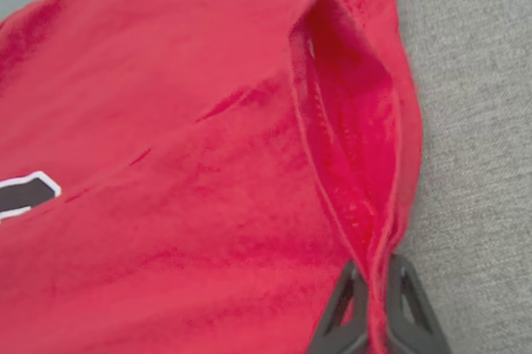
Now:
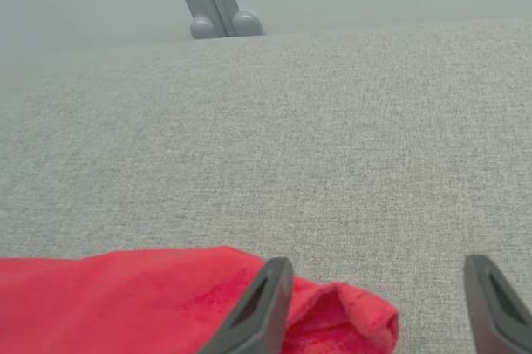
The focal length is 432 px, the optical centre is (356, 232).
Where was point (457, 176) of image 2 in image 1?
out of view
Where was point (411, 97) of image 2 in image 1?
out of view
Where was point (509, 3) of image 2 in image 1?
out of view
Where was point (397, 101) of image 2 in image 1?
out of view
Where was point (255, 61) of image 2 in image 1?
out of view
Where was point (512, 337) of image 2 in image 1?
on the gripper
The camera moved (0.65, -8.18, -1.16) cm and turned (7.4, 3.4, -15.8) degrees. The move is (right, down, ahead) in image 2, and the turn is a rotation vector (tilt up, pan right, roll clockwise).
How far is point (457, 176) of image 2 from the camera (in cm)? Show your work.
Same point in image 1: out of view, so can't triangulate
Depth by eye ~ 21.9 cm
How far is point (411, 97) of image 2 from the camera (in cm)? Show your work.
Same point in image 1: out of view, so can't triangulate
Depth by eye ~ 26.3 cm
